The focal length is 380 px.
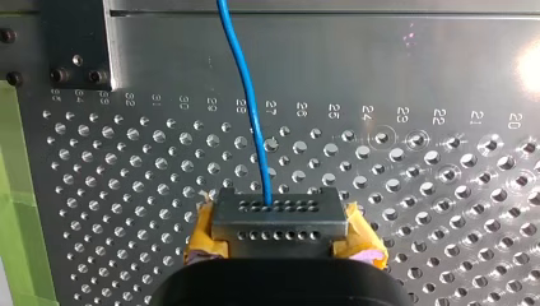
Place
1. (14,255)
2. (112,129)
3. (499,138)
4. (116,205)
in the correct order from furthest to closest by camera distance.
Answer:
(14,255), (116,205), (112,129), (499,138)

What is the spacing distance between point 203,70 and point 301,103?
6.7cm

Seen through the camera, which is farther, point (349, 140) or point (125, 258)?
point (125, 258)

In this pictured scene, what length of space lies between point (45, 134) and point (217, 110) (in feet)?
0.460

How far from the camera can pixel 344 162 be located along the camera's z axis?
24.6 centimetres

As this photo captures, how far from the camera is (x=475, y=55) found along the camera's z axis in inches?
8.23

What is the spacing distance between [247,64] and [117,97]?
0.319 ft

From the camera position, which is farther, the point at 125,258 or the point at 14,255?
the point at 14,255

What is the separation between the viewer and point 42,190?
12.11 inches

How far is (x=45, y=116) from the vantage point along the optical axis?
286 mm

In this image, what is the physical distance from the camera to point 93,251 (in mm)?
316

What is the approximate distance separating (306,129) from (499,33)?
11.6cm

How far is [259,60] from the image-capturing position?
0.777ft

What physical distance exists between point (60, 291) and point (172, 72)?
228 millimetres

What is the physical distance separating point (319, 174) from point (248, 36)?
9.7 centimetres

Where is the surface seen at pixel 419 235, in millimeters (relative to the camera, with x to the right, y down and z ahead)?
(95, 46, 248)

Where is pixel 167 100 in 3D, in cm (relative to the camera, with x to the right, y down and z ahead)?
(-7.0, -4.3, 25.9)

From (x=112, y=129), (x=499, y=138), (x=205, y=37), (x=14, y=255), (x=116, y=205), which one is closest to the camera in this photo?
(x=499, y=138)

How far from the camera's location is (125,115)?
0.885 feet

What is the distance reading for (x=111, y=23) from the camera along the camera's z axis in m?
0.250

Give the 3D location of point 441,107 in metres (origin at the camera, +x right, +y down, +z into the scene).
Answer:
(0.098, -0.032, 0.221)

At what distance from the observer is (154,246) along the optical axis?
30.3 cm
